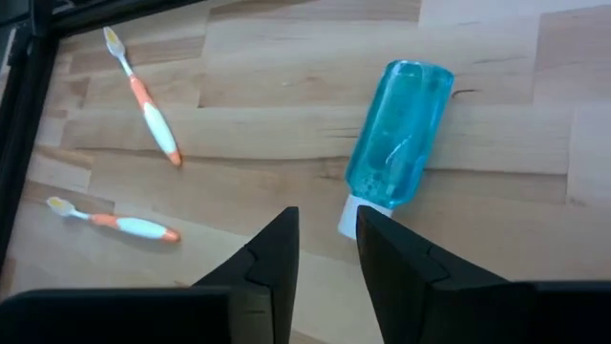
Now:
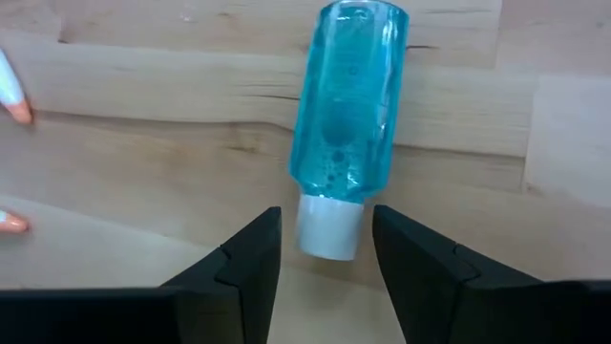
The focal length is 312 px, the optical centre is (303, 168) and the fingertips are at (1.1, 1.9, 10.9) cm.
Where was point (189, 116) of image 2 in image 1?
[289, 154]
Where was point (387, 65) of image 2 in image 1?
[427, 108]
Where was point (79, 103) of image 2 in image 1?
[212, 149]
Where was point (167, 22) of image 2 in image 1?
[270, 87]
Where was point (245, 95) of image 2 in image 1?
[328, 136]
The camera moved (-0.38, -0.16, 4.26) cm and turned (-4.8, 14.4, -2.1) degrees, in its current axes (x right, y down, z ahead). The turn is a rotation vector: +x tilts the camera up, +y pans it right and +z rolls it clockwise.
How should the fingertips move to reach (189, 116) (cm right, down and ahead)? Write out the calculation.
In image 1: (289, 154)
Lens distortion: small
Without the rotation = (289, 154) rotated by (4.8, -14.4, 2.1) degrees = (208, 124)
Parallax in x = 208 − 189 = 19 px
Pixels from centre = 208 − 303 = -95 px
Depth = (focal length × move right − pixels from centre × move ahead) ÷ parallax = (312 × (-0.38) − (-95) × 4.26) ÷ 19 = (-118.56 − (-404.7)) ÷ 19 = 286.14 ÷ 19 = 15.1 cm
Right of the camera = (x − centre x) × depth ÷ focal length = (189 − 303) × 15.1 ÷ 312 = -5.5 cm
Down from the camera = (y − centre y) × depth ÷ focal length = (116 − 168) × 15.1 ÷ 312 = -2.5 cm
Offset = (right, down, depth) − fingertips = (-5.5, -2.5, 15.1) − (1.1, 1.9, 10.9) = (-6.6, -4.4, 4.2) cm
Between the fingers? no
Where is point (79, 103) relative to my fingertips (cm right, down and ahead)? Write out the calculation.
In image 1: (212, 149)
Lens distortion: small
Without the rotation = (212, 149) rotated by (4.8, -14.4, 2.1) degrees = (118, 113)
Parallax in x = 118 − 79 = 39 px
Pixels from centre = 118 − 303 = -185 px
Depth = (focal length × move right − pixels from centre × move ahead) ÷ parallax = (312 × (-0.38) − (-185) × 4.26) ÷ 39 = (-118.56 − (-788.1)) ÷ 39 = 669.54 ÷ 39 = 17.2 cm
Right of the camera ≈ -12.5 cm
Down from the camera ≈ -3.6 cm
Offset = (right, down, depth) − fingertips = (-12.5, -3.6, 17.2) − (1.1, 1.9, 10.9) = (-13.6, -5.5, 6.3) cm
Between the fingers? no
